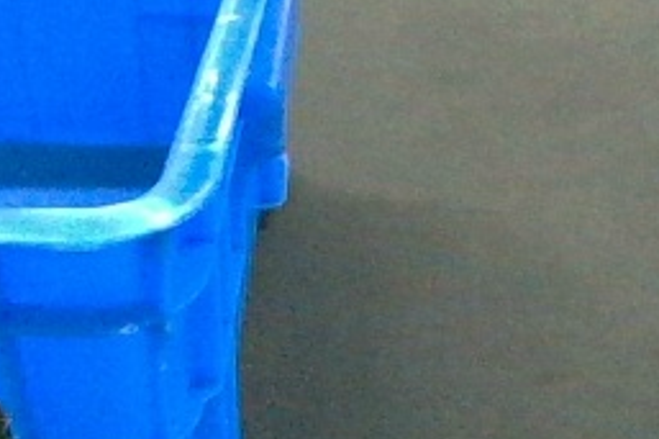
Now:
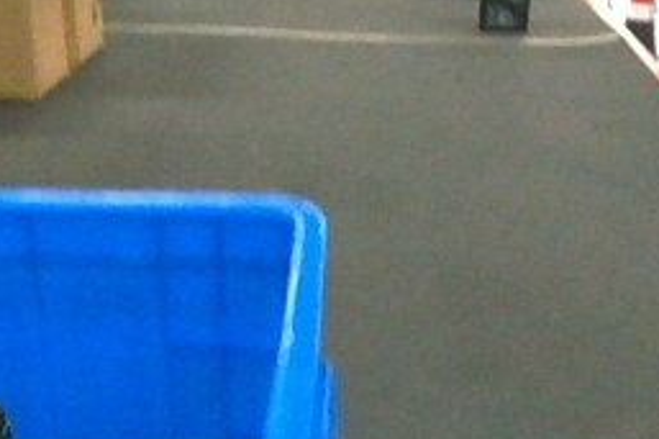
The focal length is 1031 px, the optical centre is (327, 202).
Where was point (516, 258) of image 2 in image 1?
out of view
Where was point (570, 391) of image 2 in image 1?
[537, 98]
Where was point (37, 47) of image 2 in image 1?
out of view
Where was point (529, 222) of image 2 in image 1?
out of view
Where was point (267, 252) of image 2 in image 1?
out of view
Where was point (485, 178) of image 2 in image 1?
out of view
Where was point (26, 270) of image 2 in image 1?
out of view
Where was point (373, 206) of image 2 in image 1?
out of view
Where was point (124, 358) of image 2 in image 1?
[94, 27]
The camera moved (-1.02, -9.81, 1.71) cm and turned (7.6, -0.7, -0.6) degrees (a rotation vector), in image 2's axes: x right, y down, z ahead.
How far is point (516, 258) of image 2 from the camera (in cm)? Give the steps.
Match in image 1: out of view, so can't triangulate
Depth by eye ≈ 83.7 cm
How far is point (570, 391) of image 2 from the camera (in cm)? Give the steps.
Match in image 1: (537, 98)
Lens distortion: small
With the camera's turn undone = (537, 98) rotated by (-7.6, 0.7, 0.6) degrees = (550, 237)
Disparity in y = 237 - 391 = -154 px
Pixels from centre = 237 - 202 = 35 px
Depth = (focal length × move down - pixels from centre × move ahead) / disparity = (1031 × (-9.81) - 35 × 1.71) / (-154) = (-10114.11 - 59.85) / (-154) = -10173.96 / (-154) = 66.1 cm
